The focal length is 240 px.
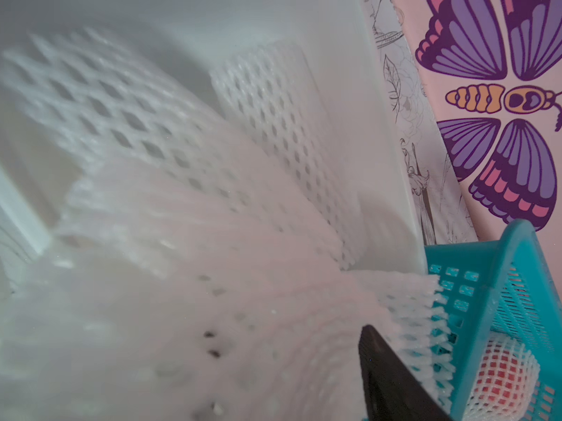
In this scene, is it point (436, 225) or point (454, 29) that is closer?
point (454, 29)

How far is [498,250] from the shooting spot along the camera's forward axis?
5.71 inches

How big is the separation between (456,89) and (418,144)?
0.079 meters

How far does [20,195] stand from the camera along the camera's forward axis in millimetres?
113

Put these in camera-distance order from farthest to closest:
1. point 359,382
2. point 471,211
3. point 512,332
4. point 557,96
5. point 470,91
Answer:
point 471,211
point 512,332
point 470,91
point 557,96
point 359,382

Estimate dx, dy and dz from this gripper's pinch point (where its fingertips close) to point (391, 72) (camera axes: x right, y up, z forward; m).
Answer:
(0.107, 0.179, 0.136)

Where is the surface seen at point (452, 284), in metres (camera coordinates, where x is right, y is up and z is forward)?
(0.121, -0.049, 0.163)

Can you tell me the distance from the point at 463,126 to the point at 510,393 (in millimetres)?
297

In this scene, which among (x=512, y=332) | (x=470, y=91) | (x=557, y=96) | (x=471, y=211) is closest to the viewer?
(x=557, y=96)

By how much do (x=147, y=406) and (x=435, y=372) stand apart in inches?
5.76

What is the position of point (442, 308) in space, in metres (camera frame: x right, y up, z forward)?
(0.109, -0.062, 0.157)

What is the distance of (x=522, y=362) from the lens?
27.5cm

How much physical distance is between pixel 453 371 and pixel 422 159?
0.689ft

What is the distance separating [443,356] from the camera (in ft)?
0.443

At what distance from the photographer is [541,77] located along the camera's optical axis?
0.214 meters

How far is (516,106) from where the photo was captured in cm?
24.2

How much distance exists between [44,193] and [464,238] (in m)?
0.439

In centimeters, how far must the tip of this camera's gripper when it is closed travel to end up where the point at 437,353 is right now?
10.5

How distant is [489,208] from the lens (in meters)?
0.344

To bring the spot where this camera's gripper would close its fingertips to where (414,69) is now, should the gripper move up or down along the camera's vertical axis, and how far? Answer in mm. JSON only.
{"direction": "up", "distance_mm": 192}

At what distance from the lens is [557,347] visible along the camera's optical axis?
278mm

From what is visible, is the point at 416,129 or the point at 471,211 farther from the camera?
the point at 471,211

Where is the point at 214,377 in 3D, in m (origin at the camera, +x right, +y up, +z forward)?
(-0.023, -0.054, 0.084)

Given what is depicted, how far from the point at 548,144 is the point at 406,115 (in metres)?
0.159

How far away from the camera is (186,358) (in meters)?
0.088

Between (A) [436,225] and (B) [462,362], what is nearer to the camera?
(B) [462,362]

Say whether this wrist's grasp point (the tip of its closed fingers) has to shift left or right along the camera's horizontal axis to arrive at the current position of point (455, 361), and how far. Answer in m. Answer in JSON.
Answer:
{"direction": "right", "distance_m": 0.094}
